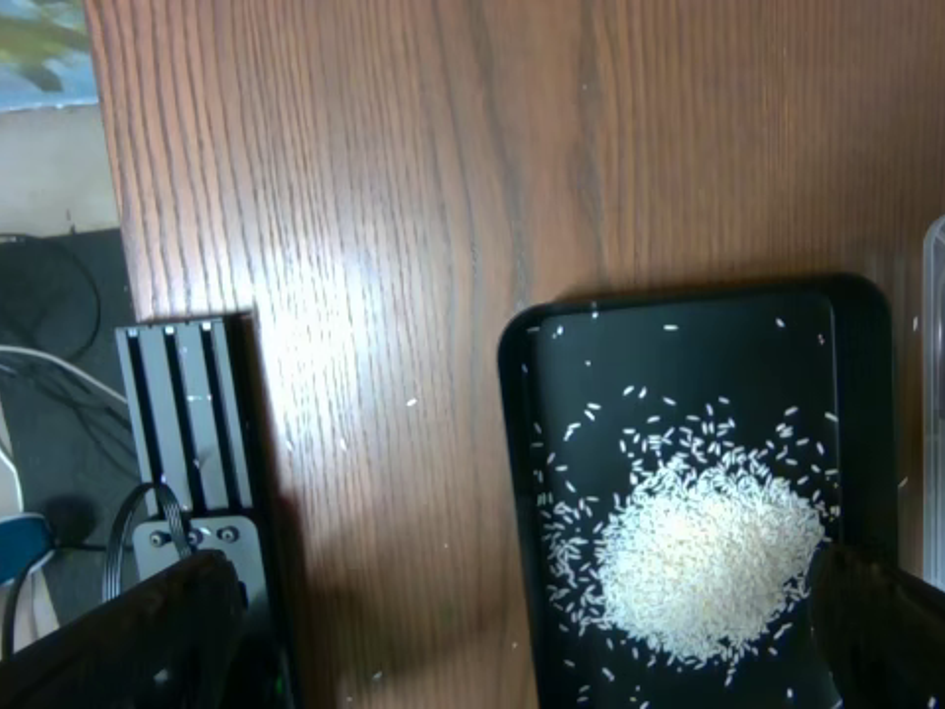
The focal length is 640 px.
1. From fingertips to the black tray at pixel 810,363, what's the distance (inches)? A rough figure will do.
12 in
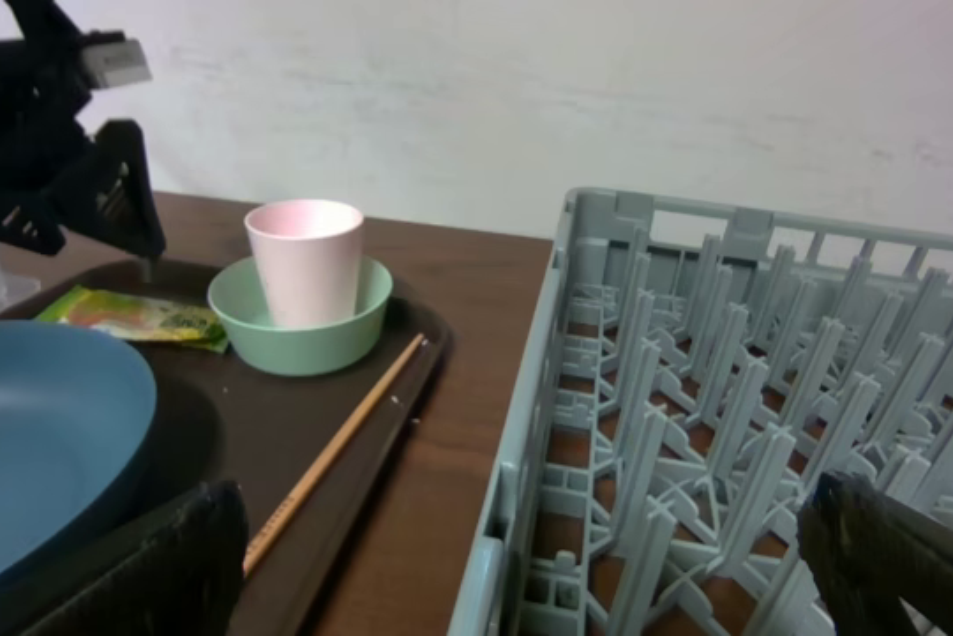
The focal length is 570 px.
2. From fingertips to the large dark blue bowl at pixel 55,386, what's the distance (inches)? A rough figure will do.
14 in
